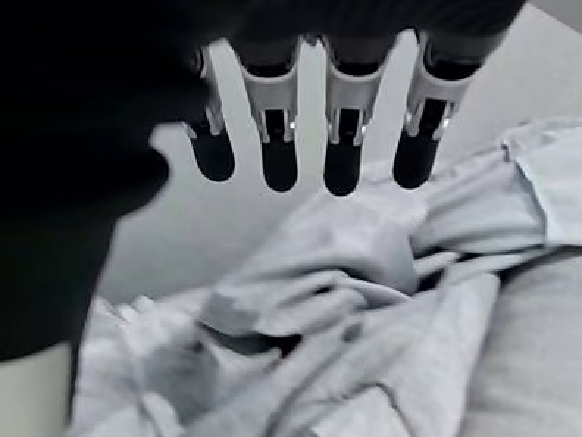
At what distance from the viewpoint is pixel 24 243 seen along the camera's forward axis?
0.174 feet

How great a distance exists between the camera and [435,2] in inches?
2.94

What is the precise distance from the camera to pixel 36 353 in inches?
2.43

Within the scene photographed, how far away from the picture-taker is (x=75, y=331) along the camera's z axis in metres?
0.066

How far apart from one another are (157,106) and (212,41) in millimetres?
11

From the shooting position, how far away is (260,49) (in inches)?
4.41

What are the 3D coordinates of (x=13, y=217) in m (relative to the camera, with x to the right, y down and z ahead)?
(-0.030, 0.000, 0.051)

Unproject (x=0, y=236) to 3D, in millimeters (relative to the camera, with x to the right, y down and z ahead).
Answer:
(-32, 2, 51)

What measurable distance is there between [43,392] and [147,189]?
3.3 centimetres

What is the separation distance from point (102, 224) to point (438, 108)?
11.6cm

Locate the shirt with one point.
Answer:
(332, 365)

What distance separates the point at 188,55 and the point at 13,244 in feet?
0.097

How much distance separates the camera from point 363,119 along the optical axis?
16.3 centimetres

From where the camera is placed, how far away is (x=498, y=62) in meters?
0.498

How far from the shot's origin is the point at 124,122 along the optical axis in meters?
0.055
